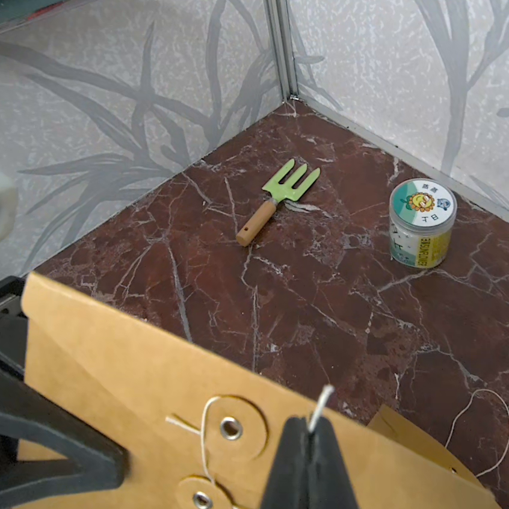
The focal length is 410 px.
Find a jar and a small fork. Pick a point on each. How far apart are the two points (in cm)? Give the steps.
Jar: pixel (423, 206), depth ≈ 52.1 cm
Small fork: pixel (283, 191), depth ≈ 67.6 cm
Offset across the image ≈ 18.9 cm
Depth offset = 67.6 - 52.1 = 15.5 cm
Total distance = sqrt(offset across the image^2 + depth offset^2) = sqrt(18.9^2 + 15.5^2) = 24.4 cm
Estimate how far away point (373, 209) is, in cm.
64.2
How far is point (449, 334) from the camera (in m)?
0.50
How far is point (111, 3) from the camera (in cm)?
60.6
